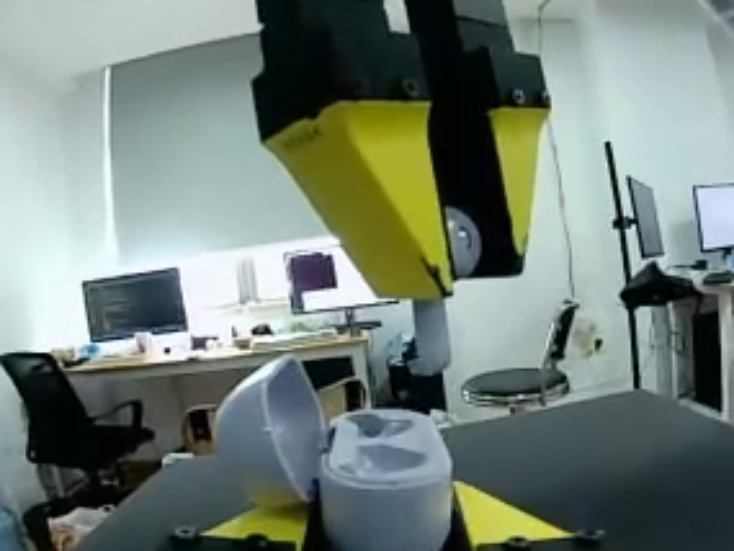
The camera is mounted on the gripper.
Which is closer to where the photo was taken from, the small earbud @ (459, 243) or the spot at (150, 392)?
The small earbud @ (459, 243) is nearer the lens.
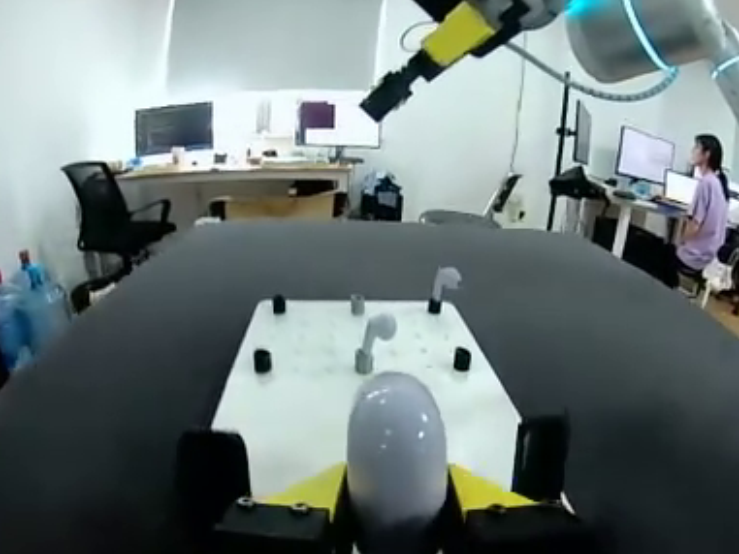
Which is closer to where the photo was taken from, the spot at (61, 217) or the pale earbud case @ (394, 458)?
The pale earbud case @ (394, 458) is nearer the lens.
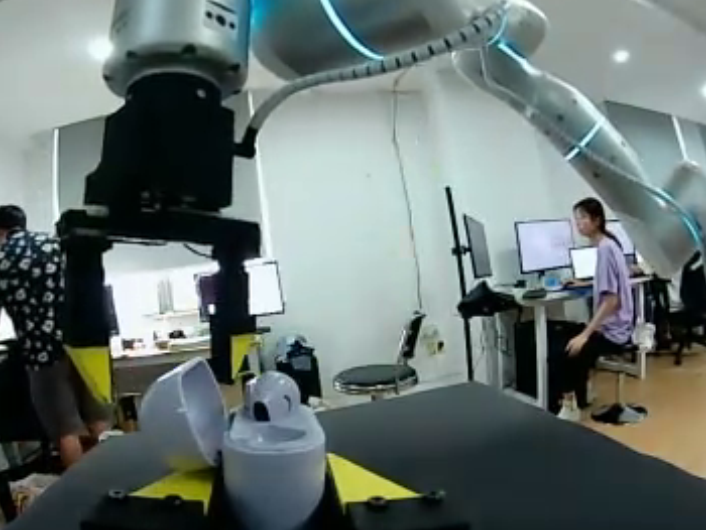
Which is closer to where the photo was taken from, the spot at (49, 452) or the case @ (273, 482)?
The case @ (273, 482) is nearer the lens.
